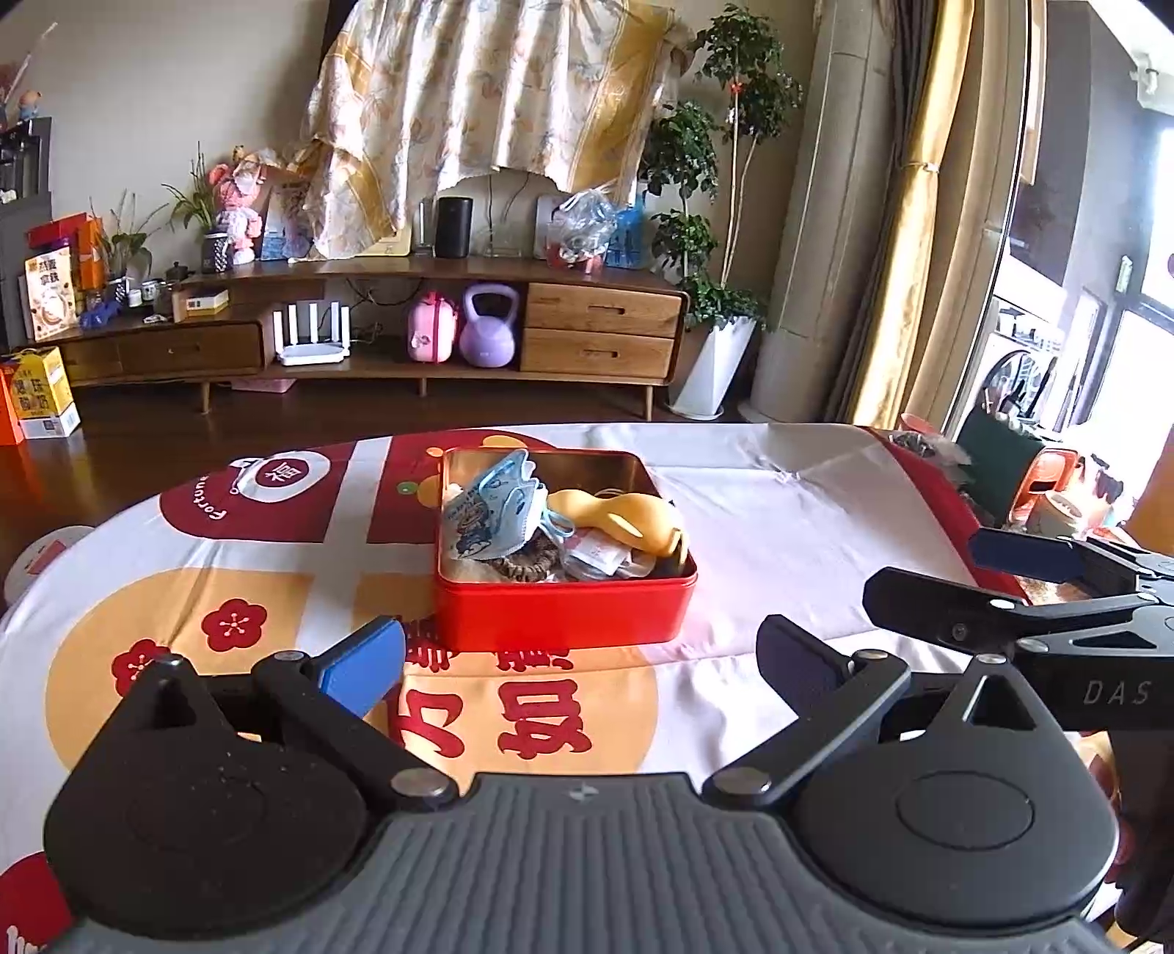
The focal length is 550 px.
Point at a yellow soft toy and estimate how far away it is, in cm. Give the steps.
Location: (624, 517)
Opposite edges: (563, 490), (685, 539)
Size in pixels = sqrt((685 - 563)**2 + (539 - 490)**2) = 131 px
Actual size ~ 9.4 cm
Depth = focal length * actual size / size in pixels = 550 * 9.4 / 131 = 39.5 cm
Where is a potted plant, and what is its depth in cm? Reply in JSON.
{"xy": [719, 293], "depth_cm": 166.8}
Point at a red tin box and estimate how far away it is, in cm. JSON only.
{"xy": [565, 616], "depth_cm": 35.0}
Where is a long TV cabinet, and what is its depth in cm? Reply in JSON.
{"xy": [477, 271], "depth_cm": 151.9}
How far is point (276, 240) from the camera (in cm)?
150.5
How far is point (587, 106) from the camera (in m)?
1.462
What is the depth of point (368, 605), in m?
0.376
